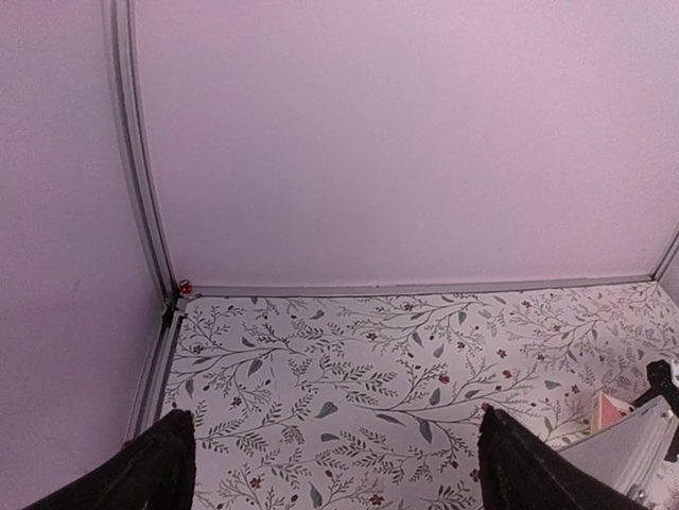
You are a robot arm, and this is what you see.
**Question:** How far back is pixel (647, 281) relative to the back wall located at (404, 138), as seen by the camera in inches? Leave out the unit.
**Answer:** 8

**Question:** At what distance from the camera does pixel (286, 332) appear in inches? Leave out the unit.
**Answer:** 21

**Question:** the depth at pixel (136, 328) in inches? Leave out the unit.
**Answer:** 19

**Question:** Work out how far pixel (527, 306) is from the camera's viewpoint. In inches, please. Leave out the unit.
**Answer:** 24

**Question:** Hey, which is nearer the camera, pixel (475, 476) or pixel (276, 200)?
**Answer:** pixel (475, 476)

**Question:** Calculate the distance from the back wall located at (404, 138) to pixel (295, 412). In inches, please. Leave out the unit.
**Answer:** 16

**Question:** How far off is pixel (276, 200) from pixel (475, 476) in inches? Leave out the unit.
**Answer:** 18

**Question:** Can you tell how far pixel (295, 412) is from the camera in inches? Leave out the unit.
**Answer:** 17

